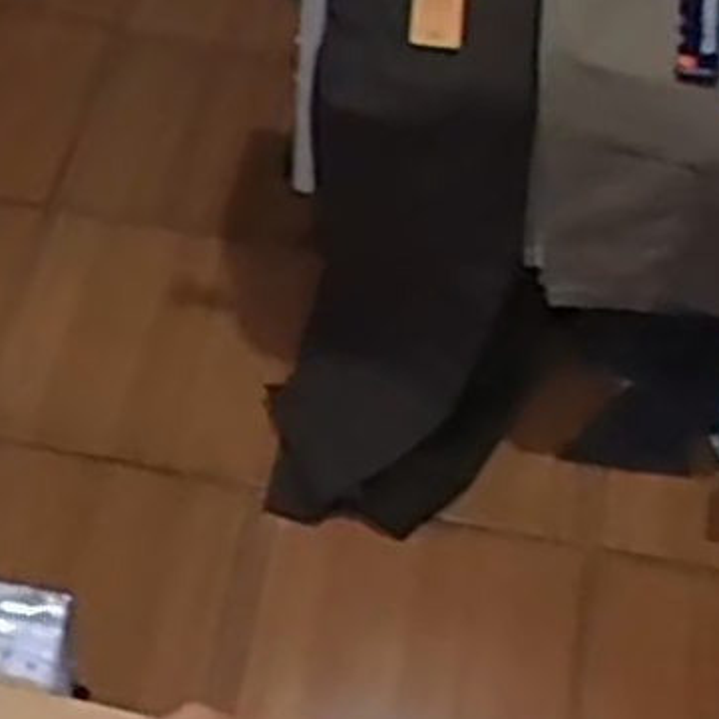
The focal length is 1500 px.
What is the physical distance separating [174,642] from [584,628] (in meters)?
0.489

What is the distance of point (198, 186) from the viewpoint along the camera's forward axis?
7.181 ft

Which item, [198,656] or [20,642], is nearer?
[20,642]

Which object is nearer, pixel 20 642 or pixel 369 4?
pixel 20 642

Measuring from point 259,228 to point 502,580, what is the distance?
2.298 ft

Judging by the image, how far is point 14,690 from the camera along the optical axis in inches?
24.71

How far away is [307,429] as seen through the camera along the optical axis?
1.894 meters

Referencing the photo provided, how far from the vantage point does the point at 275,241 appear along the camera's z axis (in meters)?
2.232

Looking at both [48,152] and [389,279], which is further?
[48,152]

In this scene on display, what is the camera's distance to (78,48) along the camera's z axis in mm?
2132

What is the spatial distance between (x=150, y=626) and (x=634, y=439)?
697 millimetres

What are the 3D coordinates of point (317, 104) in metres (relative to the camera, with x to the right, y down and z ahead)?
(-0.046, -0.281, 1.639)

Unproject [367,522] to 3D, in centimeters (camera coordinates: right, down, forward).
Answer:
(0.9, 20.0, 184.2)

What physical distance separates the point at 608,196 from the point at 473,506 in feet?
1.466

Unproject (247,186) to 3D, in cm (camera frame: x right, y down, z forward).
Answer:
(-16.6, -25.8, 221.1)

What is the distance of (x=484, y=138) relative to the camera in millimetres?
1569

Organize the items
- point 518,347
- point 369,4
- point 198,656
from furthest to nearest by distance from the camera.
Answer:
1. point 518,347
2. point 198,656
3. point 369,4

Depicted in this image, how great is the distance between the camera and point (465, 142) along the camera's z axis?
1.579 m

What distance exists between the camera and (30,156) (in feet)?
6.892

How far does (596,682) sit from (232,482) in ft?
1.638

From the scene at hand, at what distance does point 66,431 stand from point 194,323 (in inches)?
8.59

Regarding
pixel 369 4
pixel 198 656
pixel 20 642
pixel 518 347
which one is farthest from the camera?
pixel 518 347

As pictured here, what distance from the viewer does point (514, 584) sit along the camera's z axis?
71.27 inches
